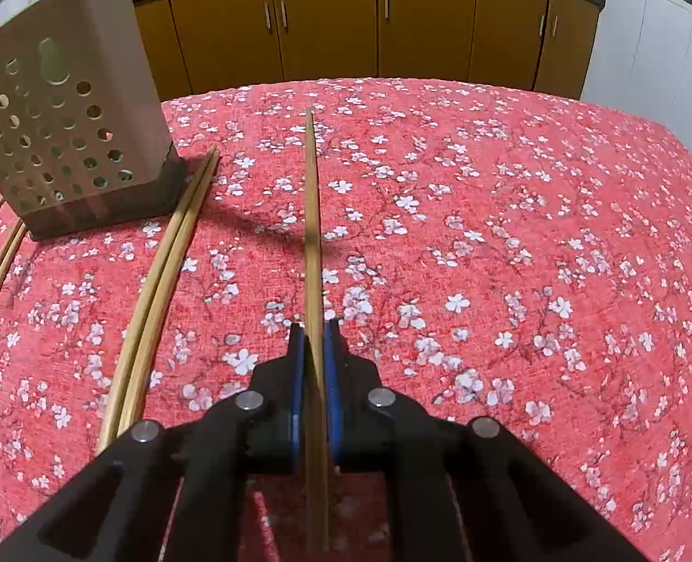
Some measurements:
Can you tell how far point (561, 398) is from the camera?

11.6 centimetres

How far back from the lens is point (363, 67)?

116.0 centimetres

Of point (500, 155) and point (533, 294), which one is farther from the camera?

point (500, 155)

